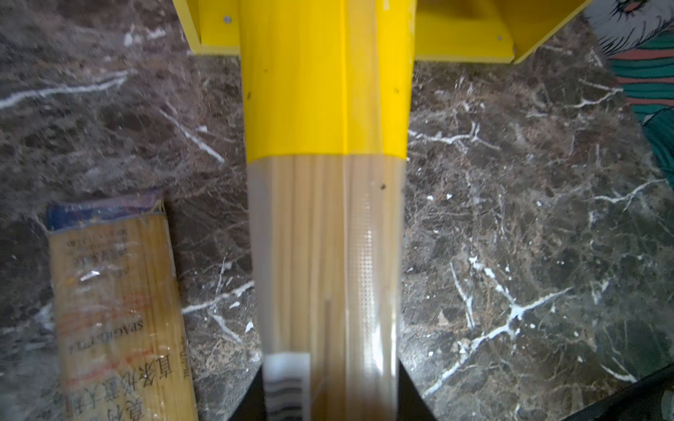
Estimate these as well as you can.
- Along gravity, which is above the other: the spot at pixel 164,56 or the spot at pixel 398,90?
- The spot at pixel 398,90.
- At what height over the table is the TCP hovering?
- 15 centimetres.
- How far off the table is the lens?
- 25 centimetres.
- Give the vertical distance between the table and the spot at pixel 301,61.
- 20 centimetres.
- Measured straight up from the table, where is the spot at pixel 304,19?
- 21 centimetres.
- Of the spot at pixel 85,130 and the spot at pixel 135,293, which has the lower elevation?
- The spot at pixel 85,130.
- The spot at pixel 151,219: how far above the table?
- 2 centimetres.
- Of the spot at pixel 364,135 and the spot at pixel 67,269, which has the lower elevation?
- The spot at pixel 67,269.
